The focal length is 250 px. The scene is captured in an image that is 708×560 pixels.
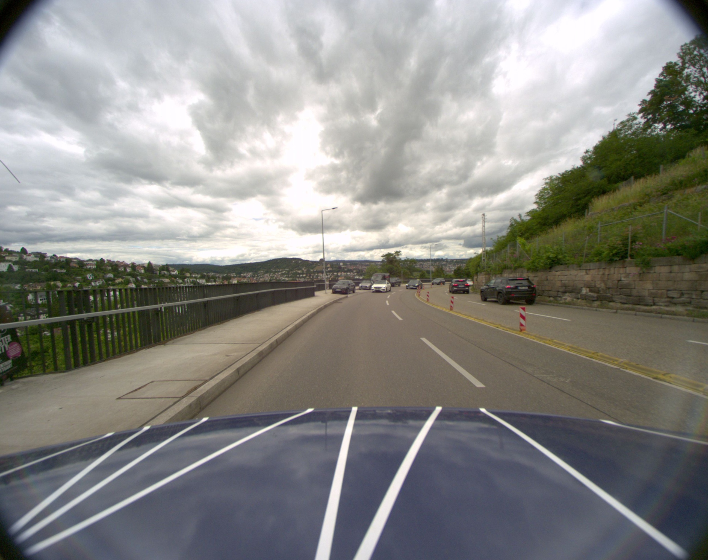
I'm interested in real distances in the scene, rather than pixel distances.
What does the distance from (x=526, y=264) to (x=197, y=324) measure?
59.9 ft

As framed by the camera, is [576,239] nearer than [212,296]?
No

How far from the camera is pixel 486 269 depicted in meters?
25.8

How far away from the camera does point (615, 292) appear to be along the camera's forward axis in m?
10.5

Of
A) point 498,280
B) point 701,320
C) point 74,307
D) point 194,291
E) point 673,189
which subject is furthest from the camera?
point 498,280

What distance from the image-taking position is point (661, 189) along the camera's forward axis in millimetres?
13660

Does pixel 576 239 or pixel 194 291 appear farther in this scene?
pixel 576 239

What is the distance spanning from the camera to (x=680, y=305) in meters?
8.42

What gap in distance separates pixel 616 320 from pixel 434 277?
67414mm

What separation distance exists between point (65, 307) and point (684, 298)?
53.3 feet

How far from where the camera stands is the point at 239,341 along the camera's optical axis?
252 inches

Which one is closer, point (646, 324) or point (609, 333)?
point (609, 333)

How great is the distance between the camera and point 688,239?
31.2ft

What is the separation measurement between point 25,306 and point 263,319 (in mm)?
6292

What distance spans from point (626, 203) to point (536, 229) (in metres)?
11.9

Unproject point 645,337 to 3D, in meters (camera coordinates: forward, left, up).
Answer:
(6.68, -7.79, -1.45)

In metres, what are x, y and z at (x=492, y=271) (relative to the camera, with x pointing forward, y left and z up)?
(23.32, -12.83, 1.08)

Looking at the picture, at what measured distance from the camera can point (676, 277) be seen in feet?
27.8

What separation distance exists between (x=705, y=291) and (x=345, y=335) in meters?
11.3

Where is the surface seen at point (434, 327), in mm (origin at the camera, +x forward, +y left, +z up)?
(8497, -2705, -1544)

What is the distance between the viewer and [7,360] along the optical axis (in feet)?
11.3

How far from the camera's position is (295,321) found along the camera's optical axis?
30.7ft

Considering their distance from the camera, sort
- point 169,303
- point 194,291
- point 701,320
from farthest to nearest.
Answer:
1. point 701,320
2. point 194,291
3. point 169,303
